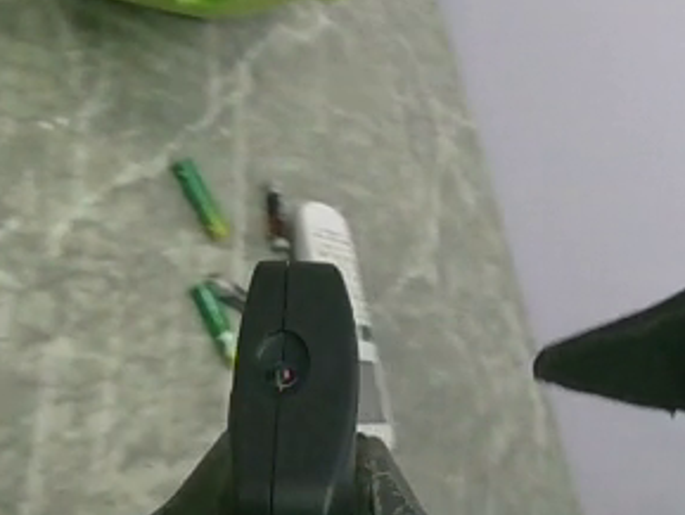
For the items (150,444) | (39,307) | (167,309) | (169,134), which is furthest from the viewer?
(169,134)

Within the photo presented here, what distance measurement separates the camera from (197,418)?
16.46 inches

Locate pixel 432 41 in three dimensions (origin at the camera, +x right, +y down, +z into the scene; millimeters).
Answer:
(82, -194, 863)

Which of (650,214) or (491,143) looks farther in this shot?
(491,143)

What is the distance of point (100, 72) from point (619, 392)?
27.9 centimetres

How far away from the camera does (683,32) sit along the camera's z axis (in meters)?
0.829

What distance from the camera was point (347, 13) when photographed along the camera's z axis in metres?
0.715

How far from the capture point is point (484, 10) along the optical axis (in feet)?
3.057

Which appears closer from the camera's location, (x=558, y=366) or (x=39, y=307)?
(x=558, y=366)

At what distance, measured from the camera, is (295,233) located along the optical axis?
51.9 cm

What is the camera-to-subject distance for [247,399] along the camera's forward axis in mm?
97

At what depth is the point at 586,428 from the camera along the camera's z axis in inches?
32.72

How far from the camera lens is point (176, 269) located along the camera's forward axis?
1.456 ft

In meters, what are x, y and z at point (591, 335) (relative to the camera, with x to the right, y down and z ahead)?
(0.085, 0.027, 0.316)

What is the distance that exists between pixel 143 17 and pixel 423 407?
29.4 cm

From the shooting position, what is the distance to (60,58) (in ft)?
1.399

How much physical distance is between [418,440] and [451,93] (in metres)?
0.380

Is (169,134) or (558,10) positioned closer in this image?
(169,134)

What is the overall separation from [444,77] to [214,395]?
503 mm

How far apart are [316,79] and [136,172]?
0.221 m

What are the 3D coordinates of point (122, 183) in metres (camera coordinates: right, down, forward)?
(-0.101, -0.033, 0.432)

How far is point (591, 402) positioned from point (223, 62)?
0.477 metres

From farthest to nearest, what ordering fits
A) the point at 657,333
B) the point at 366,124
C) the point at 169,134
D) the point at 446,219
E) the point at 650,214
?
the point at 650,214 > the point at 446,219 > the point at 366,124 > the point at 169,134 > the point at 657,333
